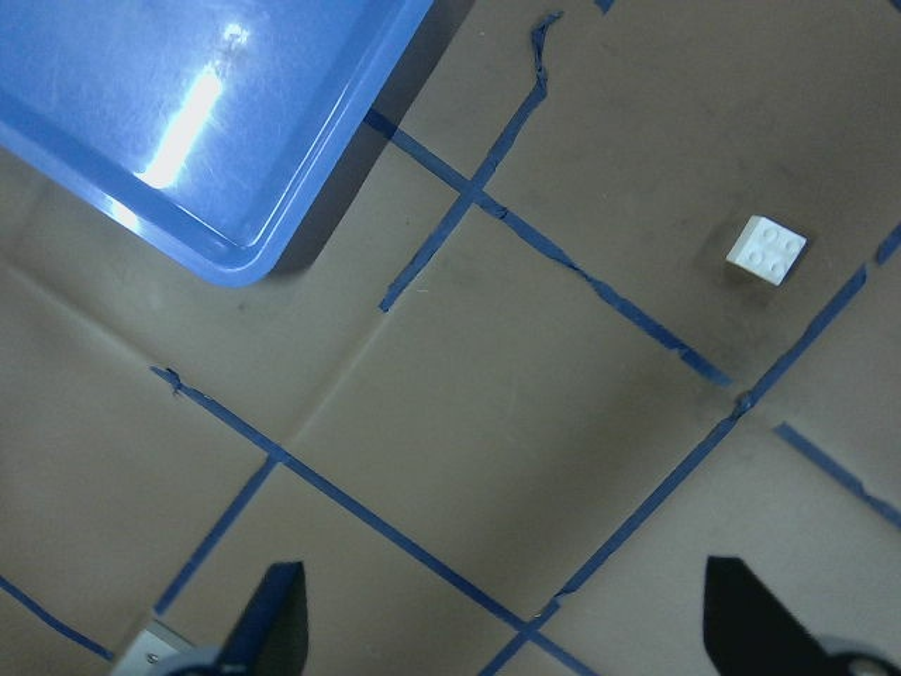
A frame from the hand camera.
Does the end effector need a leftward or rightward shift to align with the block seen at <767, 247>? right
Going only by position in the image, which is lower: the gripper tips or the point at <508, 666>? the point at <508, 666>
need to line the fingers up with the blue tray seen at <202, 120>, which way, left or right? left
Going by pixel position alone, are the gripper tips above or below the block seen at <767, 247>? below
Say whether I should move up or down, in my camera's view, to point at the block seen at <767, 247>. up
